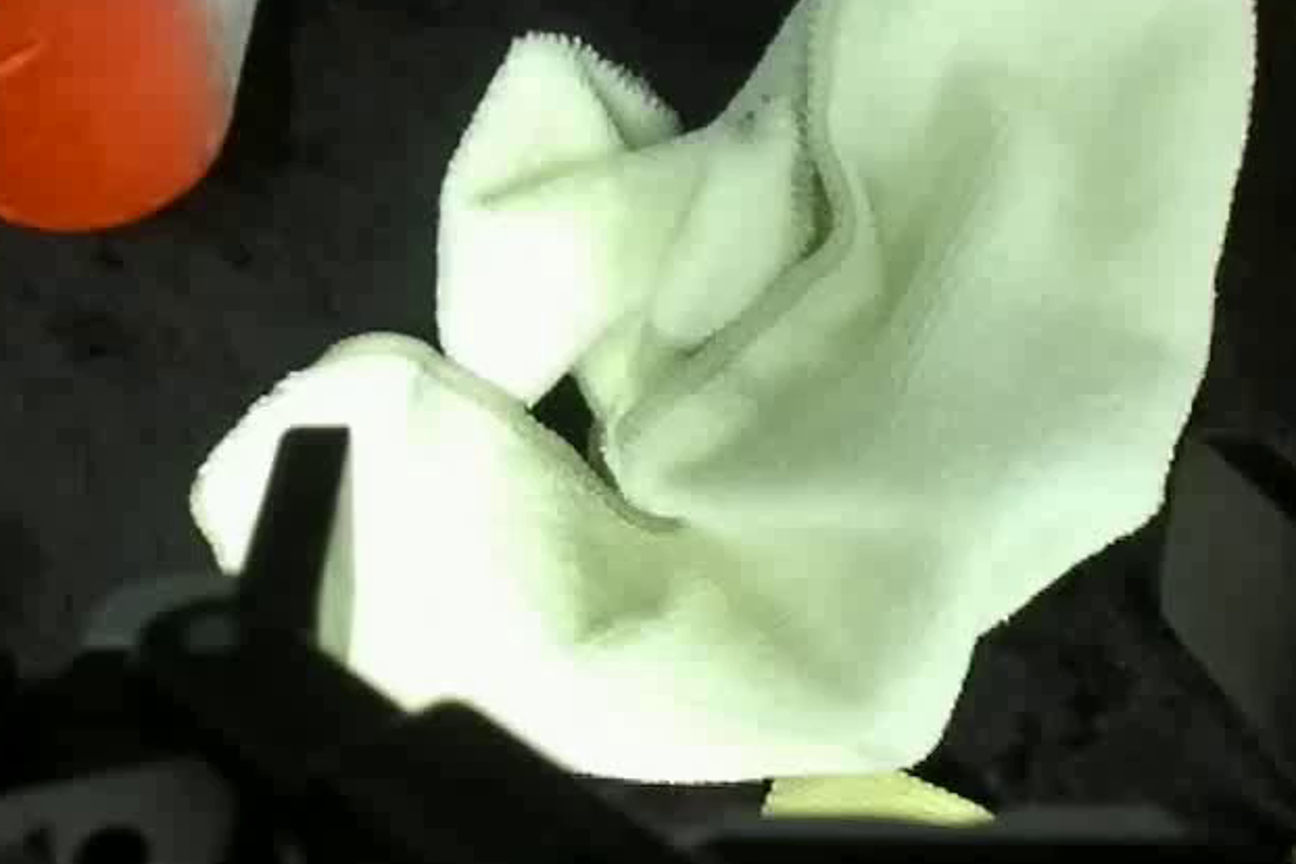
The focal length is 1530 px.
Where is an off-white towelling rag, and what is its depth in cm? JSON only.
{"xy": [858, 289], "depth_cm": 28.9}
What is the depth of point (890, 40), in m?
0.285
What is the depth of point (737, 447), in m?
0.290
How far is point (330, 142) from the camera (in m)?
0.349
